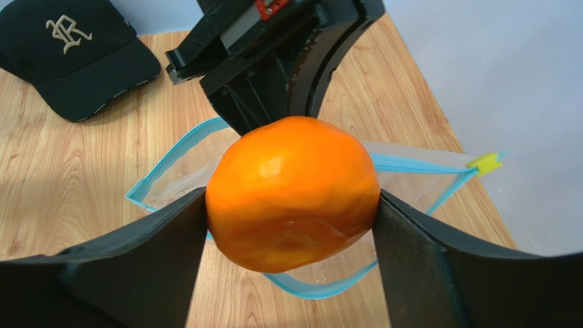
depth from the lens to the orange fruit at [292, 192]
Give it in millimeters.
106 mm or so.
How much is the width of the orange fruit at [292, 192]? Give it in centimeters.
Something like 7.6 cm.
